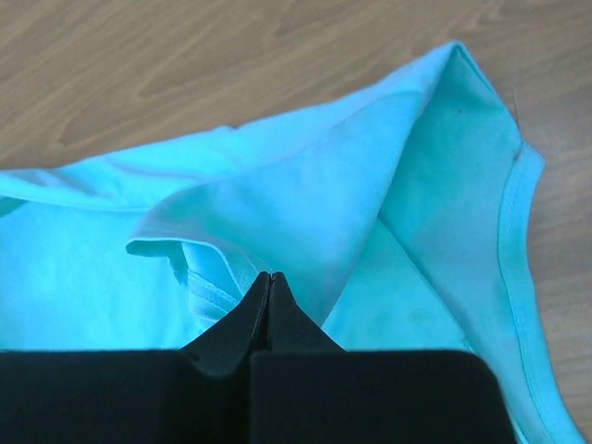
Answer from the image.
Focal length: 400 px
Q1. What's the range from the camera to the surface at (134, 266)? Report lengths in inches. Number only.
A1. 13.5

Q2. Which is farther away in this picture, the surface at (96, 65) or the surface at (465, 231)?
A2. surface at (96, 65)

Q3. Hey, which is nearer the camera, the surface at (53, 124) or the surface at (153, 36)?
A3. surface at (153, 36)

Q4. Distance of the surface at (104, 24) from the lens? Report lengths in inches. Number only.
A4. 14.1

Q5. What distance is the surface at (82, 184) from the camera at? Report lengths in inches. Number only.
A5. 13.9

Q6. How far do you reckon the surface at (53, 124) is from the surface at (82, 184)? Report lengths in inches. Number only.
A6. 3.3

